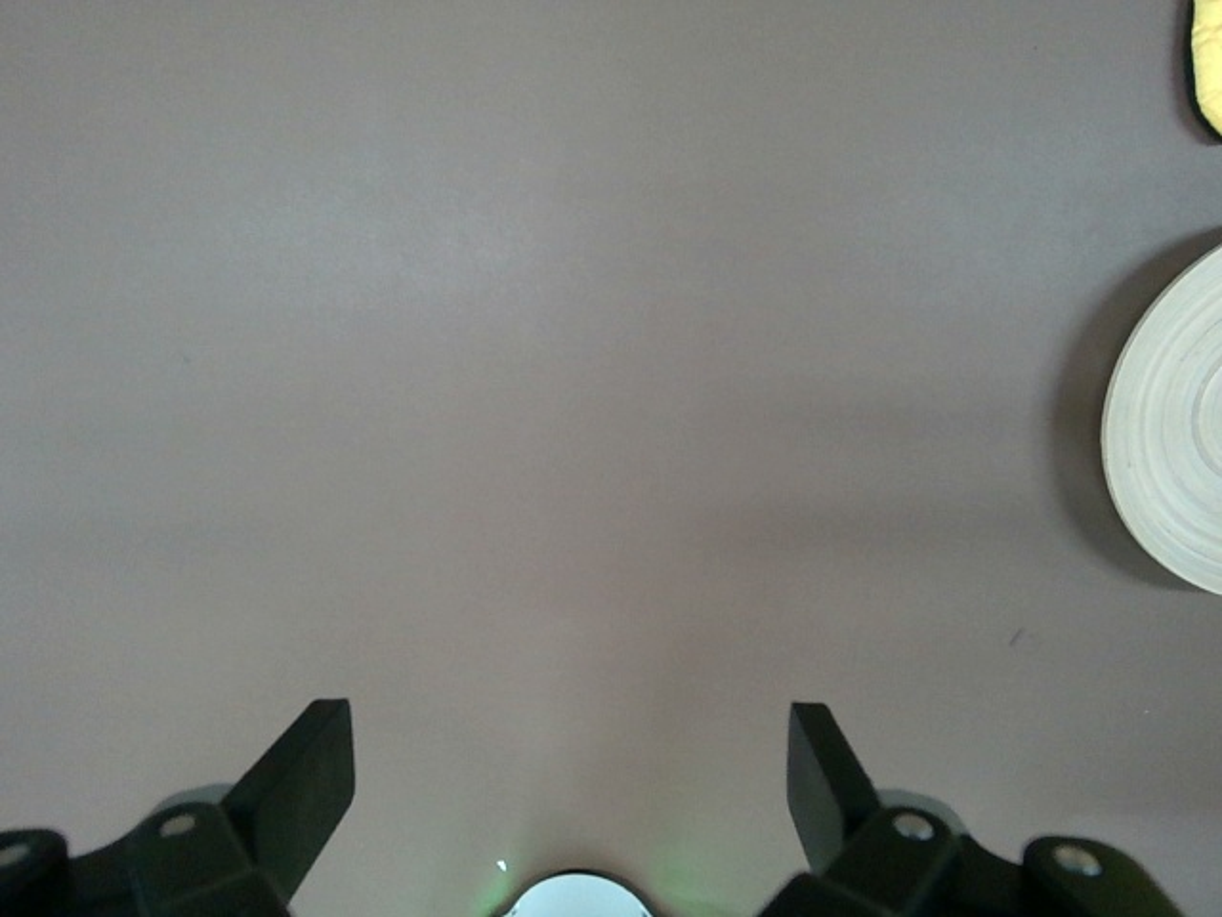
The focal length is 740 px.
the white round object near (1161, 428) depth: 57 cm
